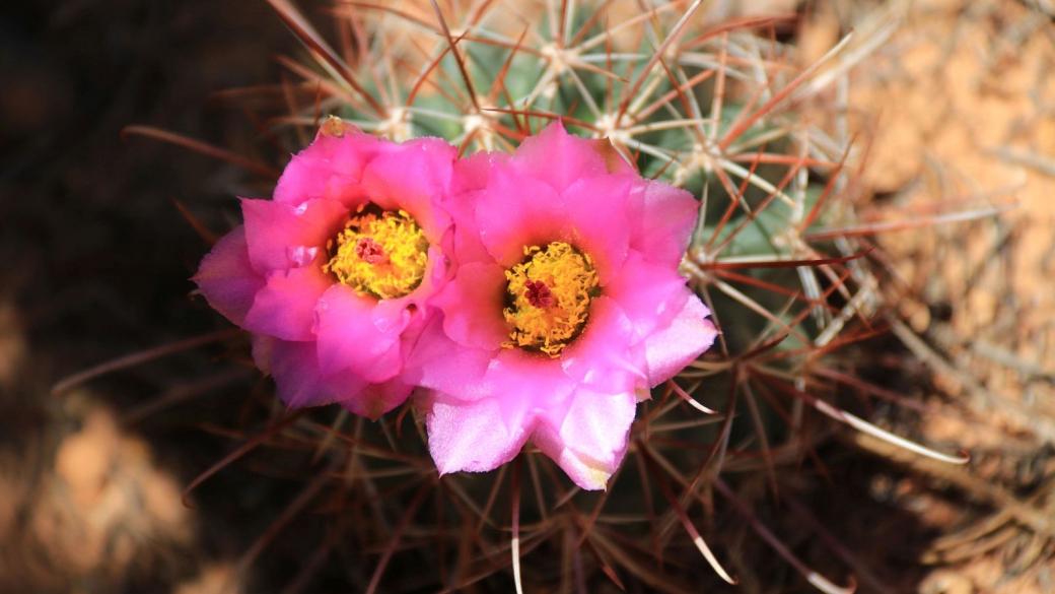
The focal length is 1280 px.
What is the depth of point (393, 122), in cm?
26.6
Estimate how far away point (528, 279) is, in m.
0.220
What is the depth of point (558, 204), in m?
0.215
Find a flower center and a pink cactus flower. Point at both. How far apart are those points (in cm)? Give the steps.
Flower center: pixel (549, 298), depth ≈ 21.7 cm
Pink cactus flower: pixel (556, 308), depth ≈ 22.0 cm
Gap across the image ≈ 0.2 cm
Depth gap = 22.0 − 21.7 = 0.3 cm
Straight-line distance = √(gap across the image² + depth gap²) = √(0.2² + 0.3²) = 0.4 cm
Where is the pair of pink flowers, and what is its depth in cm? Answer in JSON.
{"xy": [469, 292], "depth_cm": 21.3}
